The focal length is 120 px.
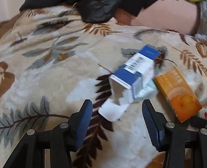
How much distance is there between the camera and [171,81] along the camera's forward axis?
7.91 inches

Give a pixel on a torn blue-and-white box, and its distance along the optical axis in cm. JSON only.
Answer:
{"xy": [134, 70], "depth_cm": 17.7}

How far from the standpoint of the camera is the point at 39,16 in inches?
14.39

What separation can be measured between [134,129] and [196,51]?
1.350 ft

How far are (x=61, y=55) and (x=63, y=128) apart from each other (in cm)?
22.3

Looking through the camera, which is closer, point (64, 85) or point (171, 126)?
point (171, 126)

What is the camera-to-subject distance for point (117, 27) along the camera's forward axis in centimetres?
40.5

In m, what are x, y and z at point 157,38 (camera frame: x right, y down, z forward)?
(0.187, -0.159, 0.365)

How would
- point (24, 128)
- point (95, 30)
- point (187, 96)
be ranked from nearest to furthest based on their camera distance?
1. point (24, 128)
2. point (187, 96)
3. point (95, 30)

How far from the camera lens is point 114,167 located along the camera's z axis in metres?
0.129

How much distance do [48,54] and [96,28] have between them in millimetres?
186

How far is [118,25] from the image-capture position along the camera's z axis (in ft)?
1.386

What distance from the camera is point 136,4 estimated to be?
16.15 inches

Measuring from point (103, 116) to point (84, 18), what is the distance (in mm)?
362

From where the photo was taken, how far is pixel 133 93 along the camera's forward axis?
6.80 inches

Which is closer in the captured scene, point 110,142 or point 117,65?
point 110,142

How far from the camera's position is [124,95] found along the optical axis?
0.545ft

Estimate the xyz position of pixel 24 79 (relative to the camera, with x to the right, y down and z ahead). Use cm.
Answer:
(-16.7, -0.5, 20.9)
